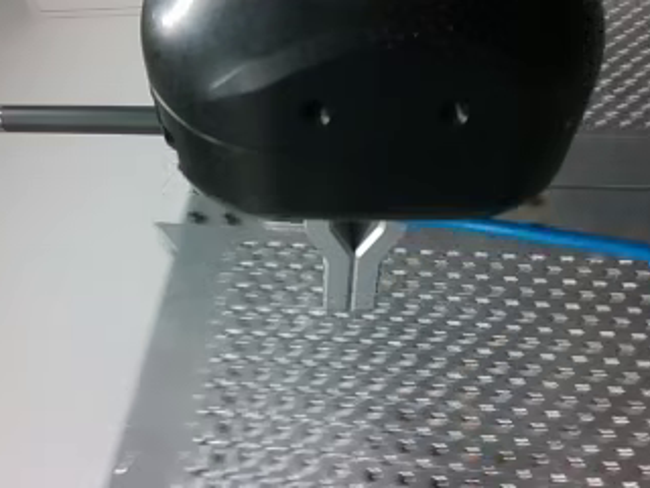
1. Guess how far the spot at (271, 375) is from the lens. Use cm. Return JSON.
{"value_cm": 43.0}
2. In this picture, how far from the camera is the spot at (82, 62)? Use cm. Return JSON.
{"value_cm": 176.5}
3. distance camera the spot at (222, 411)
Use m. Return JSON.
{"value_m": 0.418}
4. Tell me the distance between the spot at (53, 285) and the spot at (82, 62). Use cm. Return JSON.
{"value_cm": 74.8}
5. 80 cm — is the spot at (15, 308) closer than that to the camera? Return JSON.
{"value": false}
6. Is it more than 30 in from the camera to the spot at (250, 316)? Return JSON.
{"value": false}
